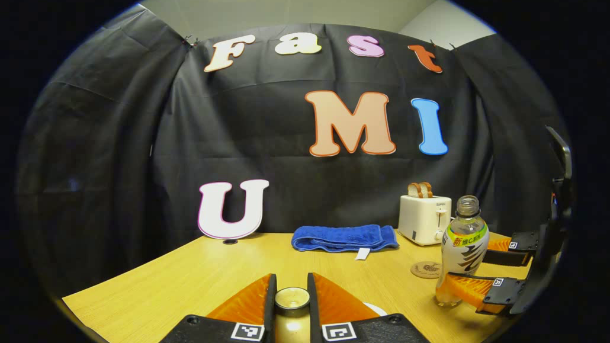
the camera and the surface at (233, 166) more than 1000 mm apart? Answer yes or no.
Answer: no
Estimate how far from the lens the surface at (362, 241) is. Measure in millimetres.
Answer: 515 mm
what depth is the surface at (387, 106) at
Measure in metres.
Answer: 0.714 m
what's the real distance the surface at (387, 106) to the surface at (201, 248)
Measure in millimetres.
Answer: 924 mm
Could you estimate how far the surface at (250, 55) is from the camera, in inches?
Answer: 31.6 in
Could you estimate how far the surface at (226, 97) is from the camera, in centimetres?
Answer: 79.4 cm
